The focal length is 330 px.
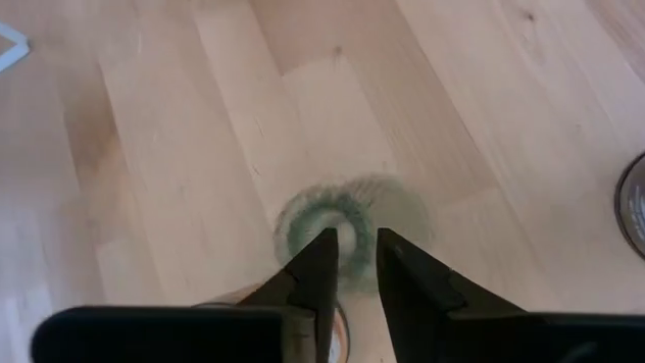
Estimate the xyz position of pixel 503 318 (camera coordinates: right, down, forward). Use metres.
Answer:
(0.023, 0.017, 0.041)

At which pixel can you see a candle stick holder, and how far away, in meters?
[351,224], 0.212 meters

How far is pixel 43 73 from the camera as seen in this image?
30.2 cm

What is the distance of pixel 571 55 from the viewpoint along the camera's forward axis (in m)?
0.198

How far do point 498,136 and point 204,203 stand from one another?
20.2 cm

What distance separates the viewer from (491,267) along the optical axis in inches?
7.45

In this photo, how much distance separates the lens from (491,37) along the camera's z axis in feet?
0.691

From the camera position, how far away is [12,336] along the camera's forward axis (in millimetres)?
262

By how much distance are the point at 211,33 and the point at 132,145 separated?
110 millimetres

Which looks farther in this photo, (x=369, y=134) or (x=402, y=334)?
(x=369, y=134)

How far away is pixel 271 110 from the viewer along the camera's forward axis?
9.43 inches

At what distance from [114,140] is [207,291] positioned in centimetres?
14.8

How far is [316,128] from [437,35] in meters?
0.101

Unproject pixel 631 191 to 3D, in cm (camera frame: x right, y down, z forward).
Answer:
(16.8, 0.5, 17.7)

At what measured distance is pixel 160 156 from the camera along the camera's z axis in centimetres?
25.6

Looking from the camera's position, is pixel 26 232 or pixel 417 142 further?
pixel 26 232

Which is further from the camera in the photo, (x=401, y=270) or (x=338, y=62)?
(x=338, y=62)

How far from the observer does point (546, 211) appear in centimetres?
18.7
